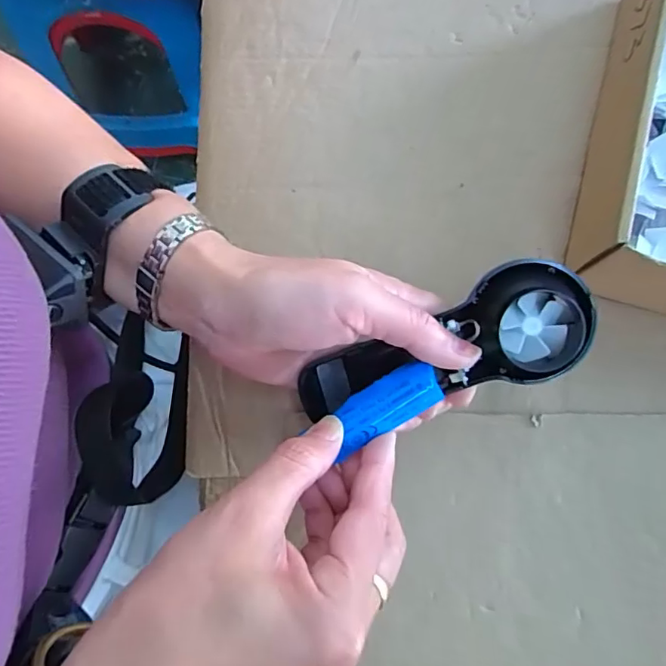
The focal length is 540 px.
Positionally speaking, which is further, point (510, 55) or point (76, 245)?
point (510, 55)

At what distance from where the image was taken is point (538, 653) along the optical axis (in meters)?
0.308

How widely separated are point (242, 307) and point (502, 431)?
0.601 ft

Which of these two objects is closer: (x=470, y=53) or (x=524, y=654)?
(x=524, y=654)

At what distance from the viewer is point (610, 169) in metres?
0.350

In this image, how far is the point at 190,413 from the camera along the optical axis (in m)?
0.332

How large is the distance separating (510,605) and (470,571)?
2.9cm

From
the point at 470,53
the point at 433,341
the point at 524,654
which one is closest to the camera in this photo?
the point at 433,341

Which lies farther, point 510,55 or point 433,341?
point 510,55

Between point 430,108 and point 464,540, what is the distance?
0.928 feet

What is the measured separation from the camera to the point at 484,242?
0.363 m

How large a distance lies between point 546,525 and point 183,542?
8.71 inches

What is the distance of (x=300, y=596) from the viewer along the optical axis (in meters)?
0.194

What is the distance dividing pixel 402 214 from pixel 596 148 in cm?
13.4

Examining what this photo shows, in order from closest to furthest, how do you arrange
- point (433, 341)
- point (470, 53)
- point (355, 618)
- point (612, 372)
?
point (355, 618), point (433, 341), point (612, 372), point (470, 53)

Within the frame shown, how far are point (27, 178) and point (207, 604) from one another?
0.220 m

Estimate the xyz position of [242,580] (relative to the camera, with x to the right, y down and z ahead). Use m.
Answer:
(-0.032, 0.088, 0.194)

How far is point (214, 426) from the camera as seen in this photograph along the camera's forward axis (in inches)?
12.93

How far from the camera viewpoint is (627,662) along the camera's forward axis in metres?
0.305

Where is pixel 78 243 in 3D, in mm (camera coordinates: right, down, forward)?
(-127, -45, 272)

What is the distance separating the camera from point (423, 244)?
0.364 m

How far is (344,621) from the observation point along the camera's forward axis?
0.192m

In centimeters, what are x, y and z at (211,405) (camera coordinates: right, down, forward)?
(-7.4, 4.4, 33.0)
